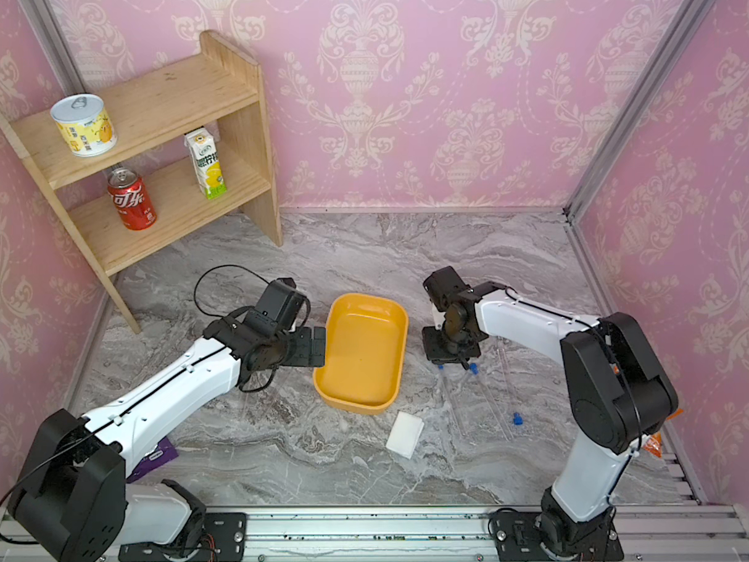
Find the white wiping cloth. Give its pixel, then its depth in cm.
(406, 430), 86.3 cm
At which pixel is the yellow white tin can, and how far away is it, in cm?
(84, 121), 67.3 cm
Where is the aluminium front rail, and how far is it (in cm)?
(276, 537), 76.8 cm
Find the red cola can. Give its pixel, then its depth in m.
(127, 187), 0.821 m
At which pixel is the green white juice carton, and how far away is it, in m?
(201, 144), 0.867 m
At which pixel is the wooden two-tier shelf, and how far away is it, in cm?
(128, 166), 115.6 cm
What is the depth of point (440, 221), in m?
1.209
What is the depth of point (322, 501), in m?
0.792
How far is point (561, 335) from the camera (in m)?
0.538
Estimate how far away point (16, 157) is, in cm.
63.8
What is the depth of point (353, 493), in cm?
79.9
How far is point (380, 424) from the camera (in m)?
0.874
